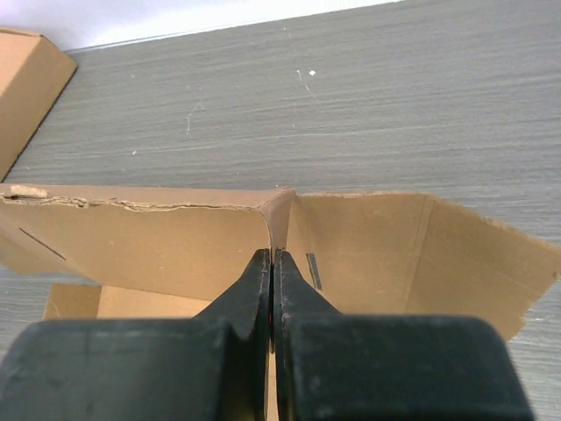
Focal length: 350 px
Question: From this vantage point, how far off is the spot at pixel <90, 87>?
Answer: About 54.5 cm.

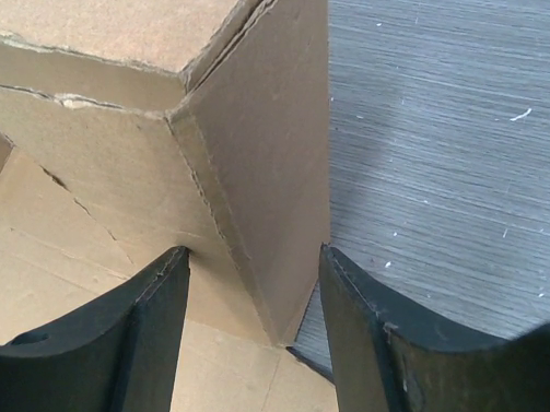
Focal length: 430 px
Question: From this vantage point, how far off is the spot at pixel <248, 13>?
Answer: About 8.0 cm.

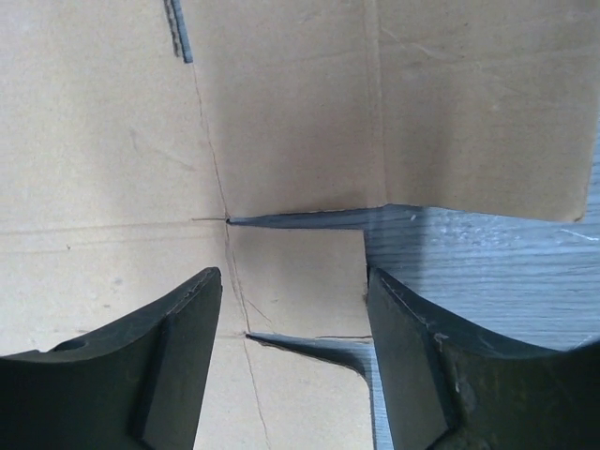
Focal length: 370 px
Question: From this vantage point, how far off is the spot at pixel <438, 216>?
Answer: About 13.5 cm.

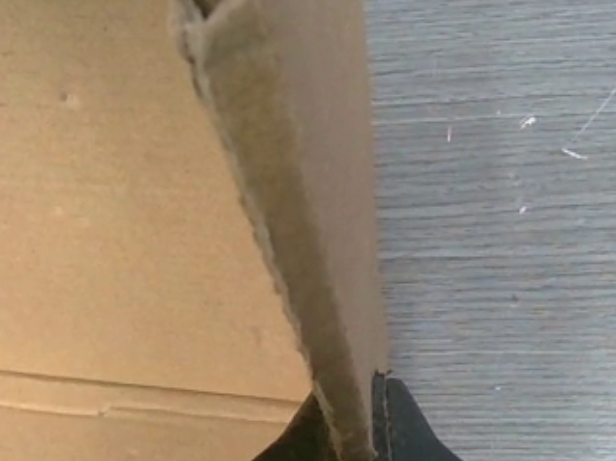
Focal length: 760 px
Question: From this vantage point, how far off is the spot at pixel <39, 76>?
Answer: About 14.5 cm.

